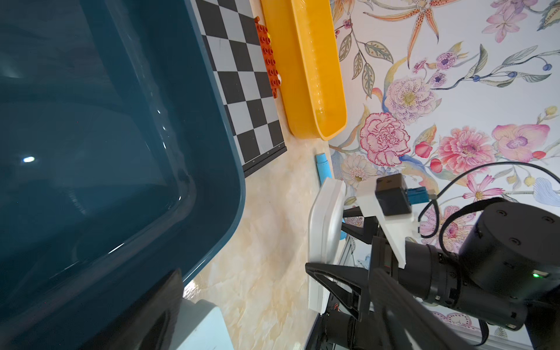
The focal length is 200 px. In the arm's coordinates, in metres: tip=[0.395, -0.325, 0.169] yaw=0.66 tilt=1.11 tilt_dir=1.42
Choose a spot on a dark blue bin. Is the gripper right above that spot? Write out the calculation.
Dark blue bin: at (123, 181)
Spot straight below the gripper: (150, 251)
Gap right in the image ≈ -0.022 m
Gap up in the image ≈ 0.056 m
Image right, in the arm's axes = (cos(yaw), sin(yaw)) = (cos(0.66), sin(0.66)) = (0.790, 0.613)
Image up, in the arm's axes = (-sin(yaw), cos(yaw)) = (-0.613, 0.790)
Move = gap right · image right + gap up · image up = -0.022 · (0.790, 0.613) + 0.056 · (-0.613, 0.790) = (-0.052, 0.031) m
Target = tip + move = (0.395, -0.325) + (-0.052, 0.031) = (0.343, -0.294) m
Distance to move = √((-0.052)² + 0.031²) = 0.061 m
Lined up (within 0.02 m)? 0.061 ≥ 0.02, so no
